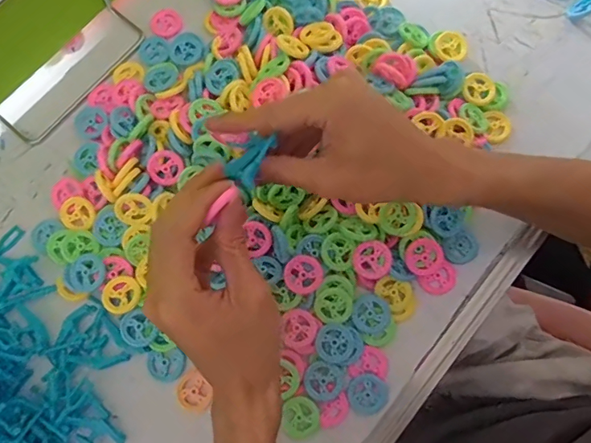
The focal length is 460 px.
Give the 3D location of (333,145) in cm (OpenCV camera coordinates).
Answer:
(2.2, -4.3, 26.6)

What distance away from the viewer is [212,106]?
0.38 metres

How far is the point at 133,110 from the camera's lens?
1.308 ft

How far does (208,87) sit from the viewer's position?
15.50 inches

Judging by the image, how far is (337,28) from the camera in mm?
415

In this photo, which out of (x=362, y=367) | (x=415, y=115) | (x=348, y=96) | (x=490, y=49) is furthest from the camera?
(x=490, y=49)

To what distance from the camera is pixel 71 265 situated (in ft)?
1.20

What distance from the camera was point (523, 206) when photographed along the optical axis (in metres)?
0.33

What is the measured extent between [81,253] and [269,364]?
198 mm

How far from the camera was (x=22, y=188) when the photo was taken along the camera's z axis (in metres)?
0.40

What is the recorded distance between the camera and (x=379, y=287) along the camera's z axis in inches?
14.65

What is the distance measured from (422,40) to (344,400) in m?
0.32

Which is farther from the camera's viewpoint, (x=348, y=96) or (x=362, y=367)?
(x=362, y=367)

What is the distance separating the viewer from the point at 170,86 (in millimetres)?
403

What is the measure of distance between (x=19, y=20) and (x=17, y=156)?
126 mm

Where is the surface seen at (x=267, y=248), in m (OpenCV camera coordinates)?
(-0.023, 0.021, 0.371)

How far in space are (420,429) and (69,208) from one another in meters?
0.40

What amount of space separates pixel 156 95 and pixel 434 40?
0.838 feet

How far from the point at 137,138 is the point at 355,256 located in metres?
0.21

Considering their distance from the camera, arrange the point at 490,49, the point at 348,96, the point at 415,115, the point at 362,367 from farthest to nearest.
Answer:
the point at 490,49
the point at 415,115
the point at 362,367
the point at 348,96

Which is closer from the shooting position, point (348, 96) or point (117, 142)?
point (348, 96)

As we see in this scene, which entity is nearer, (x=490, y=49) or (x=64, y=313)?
(x=64, y=313)

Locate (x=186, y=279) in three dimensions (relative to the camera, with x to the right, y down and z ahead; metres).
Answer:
(-0.056, 0.030, 0.238)
